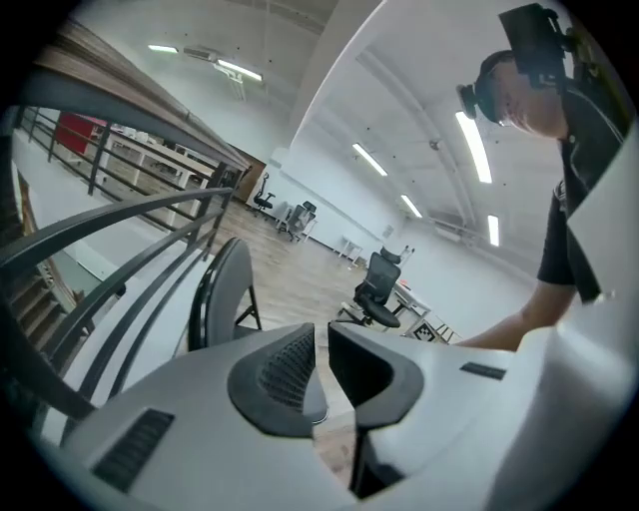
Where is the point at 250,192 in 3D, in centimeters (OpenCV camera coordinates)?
(-215.1, -184.8, 425.3)

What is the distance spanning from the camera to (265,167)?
4.053 metres

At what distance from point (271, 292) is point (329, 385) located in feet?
3.418

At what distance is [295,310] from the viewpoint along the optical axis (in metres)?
1.512

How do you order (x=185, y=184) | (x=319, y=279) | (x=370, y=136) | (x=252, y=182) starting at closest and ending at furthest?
1. (x=185, y=184)
2. (x=319, y=279)
3. (x=370, y=136)
4. (x=252, y=182)

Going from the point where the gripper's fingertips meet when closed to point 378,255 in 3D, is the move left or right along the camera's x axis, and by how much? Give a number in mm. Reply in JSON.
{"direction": "right", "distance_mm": 787}

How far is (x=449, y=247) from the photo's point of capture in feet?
14.373

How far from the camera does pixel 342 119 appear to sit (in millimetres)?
2990

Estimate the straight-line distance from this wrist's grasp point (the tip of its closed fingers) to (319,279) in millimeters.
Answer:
2600

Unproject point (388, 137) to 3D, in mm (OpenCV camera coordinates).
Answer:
(1661, -2752, 2916)

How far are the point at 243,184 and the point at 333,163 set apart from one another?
2961mm

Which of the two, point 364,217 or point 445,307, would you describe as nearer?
point 445,307

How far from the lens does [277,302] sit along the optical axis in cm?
146.2

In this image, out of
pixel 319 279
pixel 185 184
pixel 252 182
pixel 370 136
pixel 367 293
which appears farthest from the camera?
pixel 252 182

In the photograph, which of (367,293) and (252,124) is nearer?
(367,293)

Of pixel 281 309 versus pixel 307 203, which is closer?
pixel 281 309

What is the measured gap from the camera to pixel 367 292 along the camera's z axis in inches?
70.38

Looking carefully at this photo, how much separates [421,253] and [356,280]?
3285 mm

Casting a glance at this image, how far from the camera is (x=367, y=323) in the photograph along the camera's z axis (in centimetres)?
167.6

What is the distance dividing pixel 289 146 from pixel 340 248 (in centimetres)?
405.4

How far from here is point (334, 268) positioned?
3872mm

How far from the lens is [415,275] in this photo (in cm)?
510.1

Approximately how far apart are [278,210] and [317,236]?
1.685m

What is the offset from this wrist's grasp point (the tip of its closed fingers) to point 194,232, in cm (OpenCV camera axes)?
(-105.2, -21.7, 92.9)

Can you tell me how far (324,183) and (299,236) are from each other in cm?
206.1

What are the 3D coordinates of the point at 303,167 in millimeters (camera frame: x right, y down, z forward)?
(-520, -2656, 4353)

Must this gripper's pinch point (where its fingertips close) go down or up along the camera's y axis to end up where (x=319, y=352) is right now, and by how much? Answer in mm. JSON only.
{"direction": "down", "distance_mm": 844}
